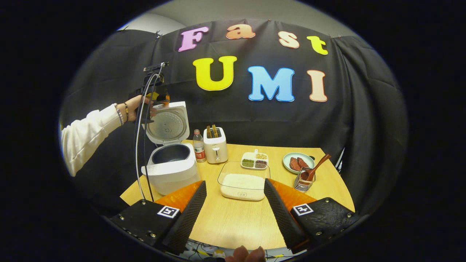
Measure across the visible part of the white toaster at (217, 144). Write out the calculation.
Physical size ≈ 11.6 cm
Endpoints: (204, 146), (226, 143)
Size in the image = √((226 − 204)² + (146 − 143)²) = 22 px
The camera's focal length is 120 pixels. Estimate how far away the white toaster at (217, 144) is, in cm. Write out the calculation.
Depth = focal length × physical size ÷ size in the image = 120 × 11.6 ÷ 22 = 63.3 cm
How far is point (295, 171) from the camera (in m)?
0.522
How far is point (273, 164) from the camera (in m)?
0.623
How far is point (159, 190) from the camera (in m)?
0.346
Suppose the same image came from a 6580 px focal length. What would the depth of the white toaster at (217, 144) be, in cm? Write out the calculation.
Depth = focal length × physical size ÷ size in the image = 6580 × 11.6 ÷ 22 = 3469.5 cm
